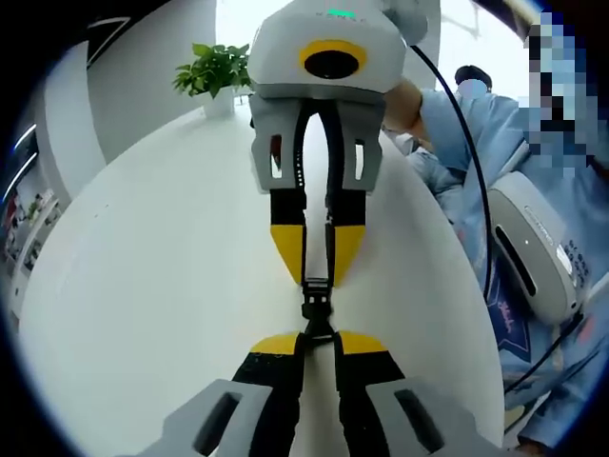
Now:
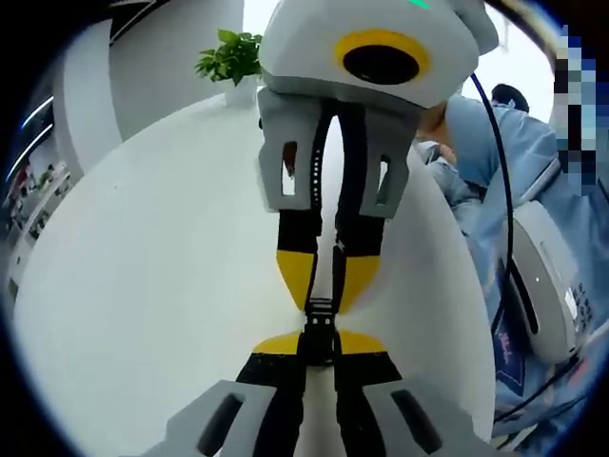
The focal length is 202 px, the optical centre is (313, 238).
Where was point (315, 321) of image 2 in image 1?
[312, 300]
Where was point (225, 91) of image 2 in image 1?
[203, 105]
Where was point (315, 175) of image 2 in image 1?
[297, 160]
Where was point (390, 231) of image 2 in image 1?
[374, 207]
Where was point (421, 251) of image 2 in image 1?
[405, 226]
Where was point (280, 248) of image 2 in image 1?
[273, 223]
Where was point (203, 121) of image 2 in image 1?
[185, 134]
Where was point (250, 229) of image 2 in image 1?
[243, 224]
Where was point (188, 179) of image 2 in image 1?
[179, 188]
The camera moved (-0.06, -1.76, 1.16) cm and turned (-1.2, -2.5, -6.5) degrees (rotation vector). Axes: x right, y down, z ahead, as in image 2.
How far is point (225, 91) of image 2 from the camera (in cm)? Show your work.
Match in image 1: (203, 105)
Lens distortion: too large to triangulate
Estimated depth ≈ 57.9 cm
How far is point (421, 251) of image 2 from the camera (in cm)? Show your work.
Match in image 1: (405, 226)
Lens distortion: too large to triangulate
Estimated depth ≈ 17.7 cm
